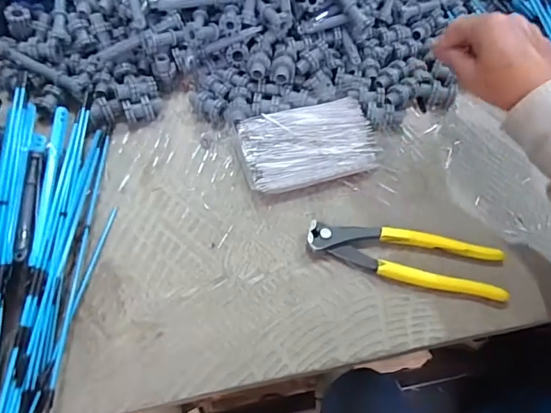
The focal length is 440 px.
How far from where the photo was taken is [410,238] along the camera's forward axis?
37.9cm

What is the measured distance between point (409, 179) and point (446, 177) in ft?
0.122

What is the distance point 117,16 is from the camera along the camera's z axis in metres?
0.465

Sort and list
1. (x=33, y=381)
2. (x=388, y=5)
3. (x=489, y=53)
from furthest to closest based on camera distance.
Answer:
1. (x=388, y=5)
2. (x=489, y=53)
3. (x=33, y=381)

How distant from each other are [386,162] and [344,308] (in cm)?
15.5

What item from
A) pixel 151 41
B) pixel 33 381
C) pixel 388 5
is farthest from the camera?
pixel 388 5

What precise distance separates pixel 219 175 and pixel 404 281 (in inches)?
7.60

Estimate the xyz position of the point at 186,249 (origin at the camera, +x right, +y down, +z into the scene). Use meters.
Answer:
(-0.077, 0.037, 0.373)

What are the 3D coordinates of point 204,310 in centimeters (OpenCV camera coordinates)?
(-5.7, 8.3, 34.8)

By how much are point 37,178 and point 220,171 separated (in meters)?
0.156

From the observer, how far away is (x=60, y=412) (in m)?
0.302

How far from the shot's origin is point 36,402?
0.299 metres

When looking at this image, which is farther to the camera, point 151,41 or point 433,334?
point 151,41

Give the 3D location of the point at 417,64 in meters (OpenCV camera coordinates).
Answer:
(0.155, -0.156, 0.477)

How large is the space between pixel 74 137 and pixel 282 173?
0.190 meters

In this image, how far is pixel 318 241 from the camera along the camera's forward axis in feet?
1.211

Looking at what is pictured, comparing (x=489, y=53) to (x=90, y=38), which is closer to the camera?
(x=489, y=53)

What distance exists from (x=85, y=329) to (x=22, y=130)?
170mm

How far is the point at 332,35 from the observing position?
47.0cm

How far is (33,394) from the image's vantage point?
29.8 centimetres

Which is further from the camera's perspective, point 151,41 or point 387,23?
point 387,23

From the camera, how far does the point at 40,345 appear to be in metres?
0.313

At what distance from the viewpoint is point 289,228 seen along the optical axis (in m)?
0.387
